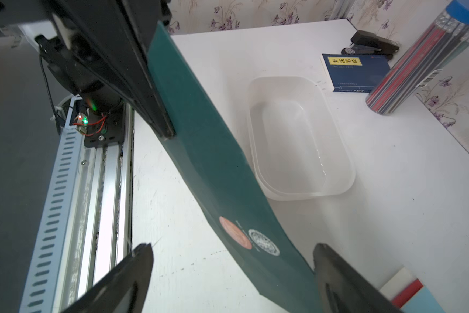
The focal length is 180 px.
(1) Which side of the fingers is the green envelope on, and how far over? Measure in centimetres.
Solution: 0.3 cm left
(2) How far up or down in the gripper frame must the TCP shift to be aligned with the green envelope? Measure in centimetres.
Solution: 3.7 cm up
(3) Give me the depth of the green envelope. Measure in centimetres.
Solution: 9.1 cm
